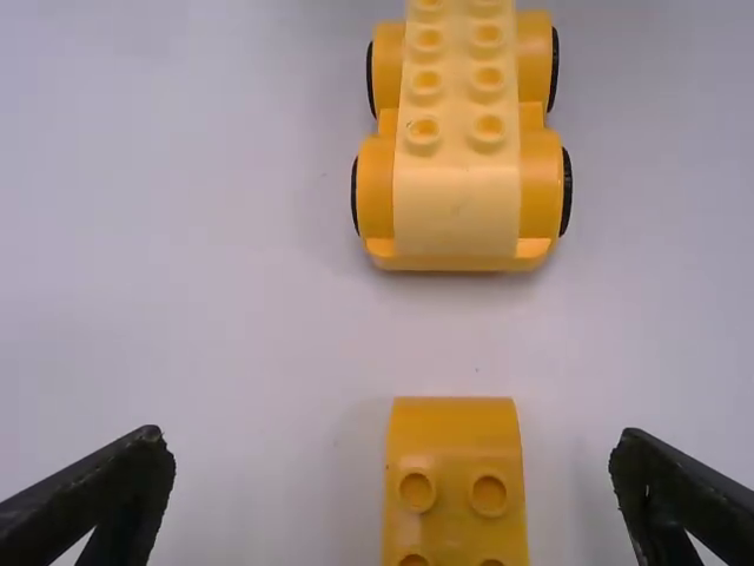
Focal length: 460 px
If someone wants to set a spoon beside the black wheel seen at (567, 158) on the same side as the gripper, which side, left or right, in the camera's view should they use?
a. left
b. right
a
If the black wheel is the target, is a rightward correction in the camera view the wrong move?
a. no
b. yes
a
